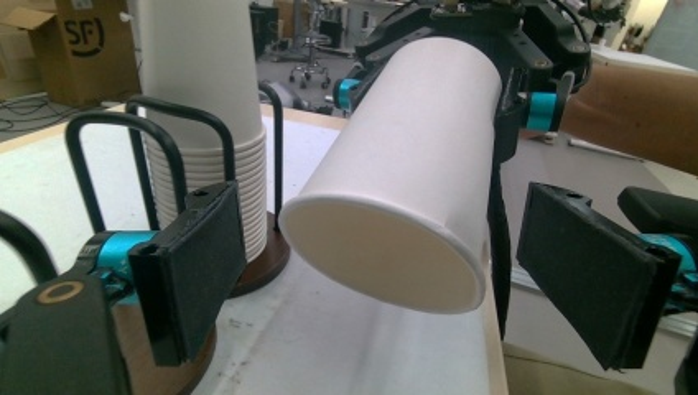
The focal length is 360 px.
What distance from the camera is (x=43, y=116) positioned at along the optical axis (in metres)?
2.102

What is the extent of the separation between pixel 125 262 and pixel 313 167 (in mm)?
370

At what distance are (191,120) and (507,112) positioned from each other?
0.160m

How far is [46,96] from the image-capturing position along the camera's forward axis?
2.370 metres

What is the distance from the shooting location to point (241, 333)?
0.742 feet

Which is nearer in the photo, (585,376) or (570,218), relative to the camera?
(570,218)

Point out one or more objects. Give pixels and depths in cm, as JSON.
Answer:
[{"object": "cup", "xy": [404, 173], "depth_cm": 9.7}]

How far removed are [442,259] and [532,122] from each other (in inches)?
3.14

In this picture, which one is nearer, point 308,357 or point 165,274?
point 165,274

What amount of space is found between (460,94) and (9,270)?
316 mm

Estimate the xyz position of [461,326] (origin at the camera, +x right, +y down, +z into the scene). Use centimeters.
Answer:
(7.9, 9.1, 25.0)

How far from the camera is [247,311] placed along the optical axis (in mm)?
241

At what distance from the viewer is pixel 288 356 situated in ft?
0.708

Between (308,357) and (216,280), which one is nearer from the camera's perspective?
(216,280)

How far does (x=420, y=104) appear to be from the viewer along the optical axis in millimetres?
117

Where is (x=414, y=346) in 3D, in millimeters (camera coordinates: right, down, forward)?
(42, 97, 232)

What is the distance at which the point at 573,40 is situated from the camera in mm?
160

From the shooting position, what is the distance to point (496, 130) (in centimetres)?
13.5
